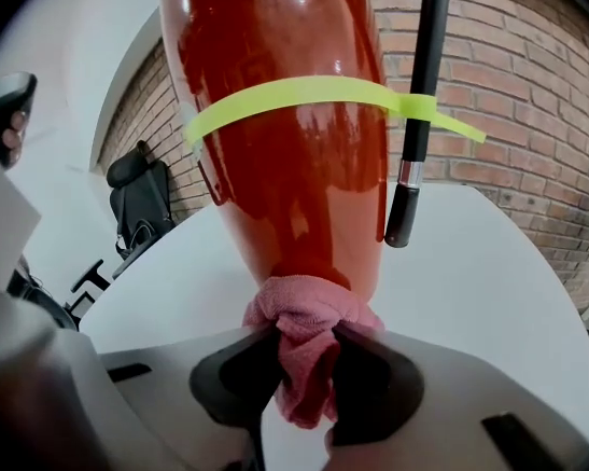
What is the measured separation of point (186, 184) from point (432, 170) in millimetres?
921

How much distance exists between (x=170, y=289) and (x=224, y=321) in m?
0.134

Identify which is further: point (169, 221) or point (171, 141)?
point (169, 221)

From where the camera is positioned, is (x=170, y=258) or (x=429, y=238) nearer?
(x=429, y=238)

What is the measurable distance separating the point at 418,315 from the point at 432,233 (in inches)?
5.81

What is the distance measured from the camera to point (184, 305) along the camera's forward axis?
19.3cm

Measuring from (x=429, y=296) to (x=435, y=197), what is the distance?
0.268m

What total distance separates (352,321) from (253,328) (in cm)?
6.3

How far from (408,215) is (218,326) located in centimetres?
20.7

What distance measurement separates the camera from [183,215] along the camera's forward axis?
0.840 meters

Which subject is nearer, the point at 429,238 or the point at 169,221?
the point at 429,238

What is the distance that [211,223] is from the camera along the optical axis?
397 mm

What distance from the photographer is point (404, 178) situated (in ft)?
0.267

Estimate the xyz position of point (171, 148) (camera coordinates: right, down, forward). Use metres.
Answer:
(-0.548, -0.384, 0.594)

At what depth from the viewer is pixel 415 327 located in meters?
0.107

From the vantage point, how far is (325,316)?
92 millimetres

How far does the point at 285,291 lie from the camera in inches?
3.89

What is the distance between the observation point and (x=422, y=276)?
146 mm

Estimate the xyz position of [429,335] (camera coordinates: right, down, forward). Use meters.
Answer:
(0.111, 0.084, 0.096)

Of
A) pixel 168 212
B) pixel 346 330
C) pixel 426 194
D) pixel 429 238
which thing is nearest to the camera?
pixel 346 330

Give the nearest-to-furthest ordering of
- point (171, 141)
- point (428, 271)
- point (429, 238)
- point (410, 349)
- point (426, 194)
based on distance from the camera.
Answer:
1. point (410, 349)
2. point (428, 271)
3. point (429, 238)
4. point (426, 194)
5. point (171, 141)

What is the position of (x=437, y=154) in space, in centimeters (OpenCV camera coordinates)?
(33.0, -19.4, 27.9)

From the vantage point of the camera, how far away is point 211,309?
18.2cm
